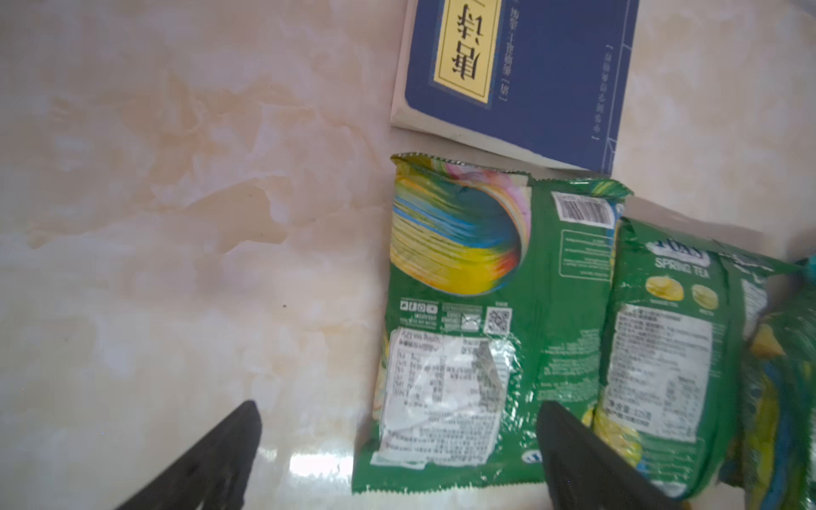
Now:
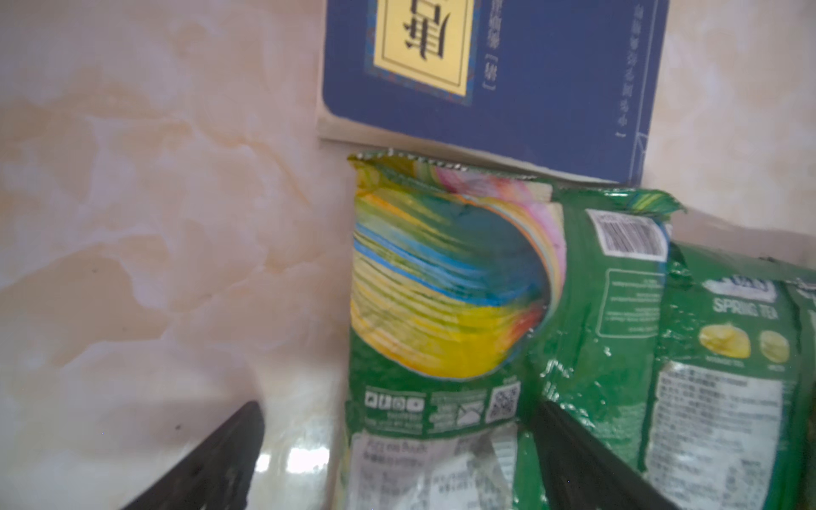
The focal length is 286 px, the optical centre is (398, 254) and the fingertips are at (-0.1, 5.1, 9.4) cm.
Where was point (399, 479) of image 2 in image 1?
[421, 358]
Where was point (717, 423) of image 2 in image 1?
[658, 346]
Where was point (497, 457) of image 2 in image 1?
[494, 363]
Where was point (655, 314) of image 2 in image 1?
[603, 265]
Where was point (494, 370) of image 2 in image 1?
[487, 292]
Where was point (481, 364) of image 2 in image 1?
[476, 286]
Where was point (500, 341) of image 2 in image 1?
[489, 272]
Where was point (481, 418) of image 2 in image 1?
[479, 328]
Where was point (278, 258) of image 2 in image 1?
[358, 201]
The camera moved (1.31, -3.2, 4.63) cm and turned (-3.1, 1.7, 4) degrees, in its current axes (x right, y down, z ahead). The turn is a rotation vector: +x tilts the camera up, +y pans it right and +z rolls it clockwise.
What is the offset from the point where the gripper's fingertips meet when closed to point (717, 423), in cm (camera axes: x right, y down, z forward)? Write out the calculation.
Match in image 1: (658, 346)
Lens distortion: small
With the camera's turn undone = (658, 346) rotated by (3.1, -1.7, -4) degrees = (644, 310)
Shift in y = 310 − 423 = -113 px
Pixels from centre = 310 − 254 = 56 px
Depth = (focal length × move down − pixels from centre × move ahead) / shift = (286 × (-3.2) − 56 × 4.63) / (-113) = (-915.2 − 259.28) / (-113) = -1174.48 / (-113) = 10.4 cm
Right of the camera ≈ 11.7 cm
Down from the camera ≈ 5.7 cm
Offset = (right, down, depth) − fingertips = (11.7, 5.7, 10.4) − (-0.1, 5.1, 9.4) = (11.8, 0.6, 1.0) cm
Between the fingers? no
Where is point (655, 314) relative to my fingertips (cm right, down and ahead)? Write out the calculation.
Match in image 1: (603, 265)
Lens distortion: small
With the camera's turn undone = (603, 265) rotated by (3.1, -1.7, -4) degrees = (590, 236)
Shift in y = 236 − 314 = -78 px
Pixels from centre = 236 − 254 = -18 px
Depth = (focal length × move down − pixels from centre × move ahead) / shift = (286 × (-3.2) − (-18) × 4.63) / (-78) = (-915.2 − (-83.34)) / (-78) = -831.86 / (-78) = 10.7 cm
Right of the camera ≈ 9.7 cm
Down from the camera ≈ 2.1 cm
Offset = (right, down, depth) − fingertips = (9.7, 2.1, 10.7) − (-0.1, 5.1, 9.4) = (9.8, -3.0, 1.3) cm
Between the fingers? no
